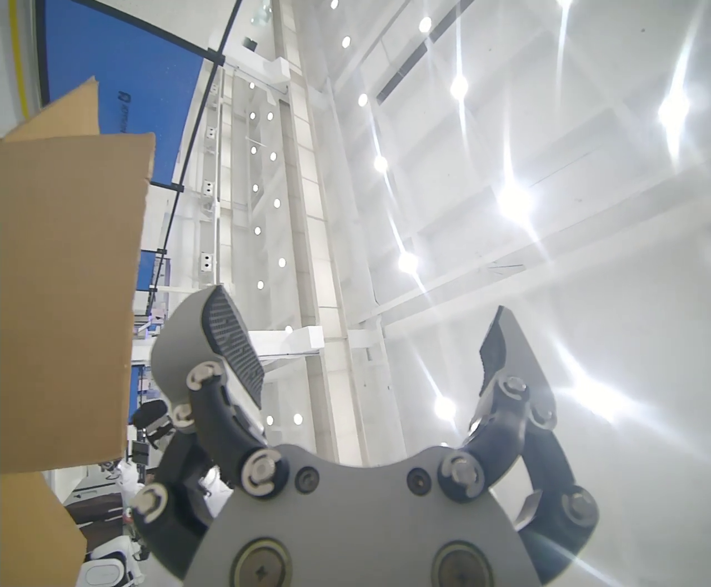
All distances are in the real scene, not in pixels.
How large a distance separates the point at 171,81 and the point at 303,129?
4.93 meters

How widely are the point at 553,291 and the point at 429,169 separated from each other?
2.69m

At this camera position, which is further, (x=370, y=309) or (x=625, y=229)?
(x=370, y=309)

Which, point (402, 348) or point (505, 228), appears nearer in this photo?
point (505, 228)

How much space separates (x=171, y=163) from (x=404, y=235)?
3.51 m

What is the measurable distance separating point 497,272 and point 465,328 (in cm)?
95.0

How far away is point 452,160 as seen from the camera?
418.6 cm

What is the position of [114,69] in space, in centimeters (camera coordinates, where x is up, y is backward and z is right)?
(154.0, -162.9, -171.9)

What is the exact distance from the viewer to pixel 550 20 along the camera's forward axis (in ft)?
10.31

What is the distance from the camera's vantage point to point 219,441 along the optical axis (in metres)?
0.07

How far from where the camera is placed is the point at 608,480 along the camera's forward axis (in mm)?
2907

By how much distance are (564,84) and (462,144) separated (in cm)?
143.4

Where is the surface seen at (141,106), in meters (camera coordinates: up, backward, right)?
(1.416, -1.871, -1.688)

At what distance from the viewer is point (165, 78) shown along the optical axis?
174.2 cm

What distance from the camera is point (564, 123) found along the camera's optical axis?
3181mm

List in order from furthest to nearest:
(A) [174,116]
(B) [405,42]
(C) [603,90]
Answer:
(B) [405,42], (C) [603,90], (A) [174,116]

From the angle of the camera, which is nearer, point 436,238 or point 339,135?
point 436,238

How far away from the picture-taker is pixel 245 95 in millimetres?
7614

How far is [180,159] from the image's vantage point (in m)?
2.37

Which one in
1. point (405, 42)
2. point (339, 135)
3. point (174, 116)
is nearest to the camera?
point (174, 116)

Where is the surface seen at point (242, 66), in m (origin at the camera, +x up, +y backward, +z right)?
(5.292, -5.894, -2.841)

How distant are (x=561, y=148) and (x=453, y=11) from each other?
3.14 meters

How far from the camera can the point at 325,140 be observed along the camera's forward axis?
241.66 inches
